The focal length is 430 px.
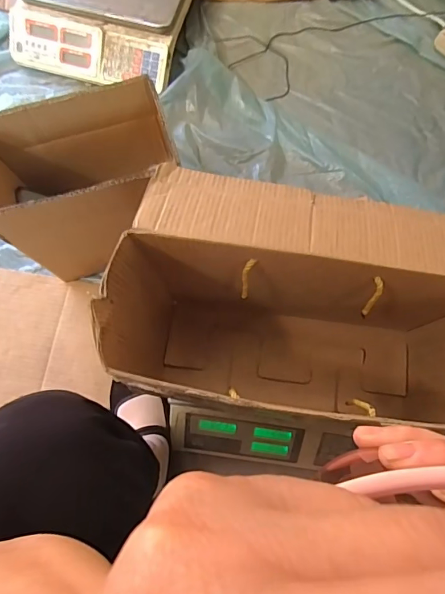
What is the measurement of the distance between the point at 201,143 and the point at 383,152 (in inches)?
14.01

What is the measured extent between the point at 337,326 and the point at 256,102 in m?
0.505

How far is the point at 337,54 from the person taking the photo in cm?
89.9

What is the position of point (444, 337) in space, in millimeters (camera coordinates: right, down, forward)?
(275, 50, 518)

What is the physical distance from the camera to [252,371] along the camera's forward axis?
2.022 feet

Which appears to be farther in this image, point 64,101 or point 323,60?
point 323,60

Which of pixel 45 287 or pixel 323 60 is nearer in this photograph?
pixel 45 287

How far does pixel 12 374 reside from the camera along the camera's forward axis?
744mm

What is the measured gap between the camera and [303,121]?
0.858m

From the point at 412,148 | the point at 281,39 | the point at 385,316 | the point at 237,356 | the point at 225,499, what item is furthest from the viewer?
the point at 281,39

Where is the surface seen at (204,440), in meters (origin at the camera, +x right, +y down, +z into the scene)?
(-0.027, 0.226, 0.673)

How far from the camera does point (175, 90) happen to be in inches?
33.34

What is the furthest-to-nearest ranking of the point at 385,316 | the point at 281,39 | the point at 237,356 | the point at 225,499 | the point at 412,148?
the point at 281,39 > the point at 412,148 > the point at 237,356 > the point at 385,316 > the point at 225,499

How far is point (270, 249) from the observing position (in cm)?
38.3

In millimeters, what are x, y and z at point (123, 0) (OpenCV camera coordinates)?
(-185, -556, 814)

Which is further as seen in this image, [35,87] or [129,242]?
[35,87]

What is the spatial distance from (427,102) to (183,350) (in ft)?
2.332

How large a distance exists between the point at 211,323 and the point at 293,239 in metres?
0.274

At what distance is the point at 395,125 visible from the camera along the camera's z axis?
839mm

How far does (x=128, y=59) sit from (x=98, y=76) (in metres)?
0.072

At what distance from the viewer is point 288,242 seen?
0.383 meters

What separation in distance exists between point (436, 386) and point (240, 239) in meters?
0.333

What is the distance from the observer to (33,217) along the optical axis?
0.568 m
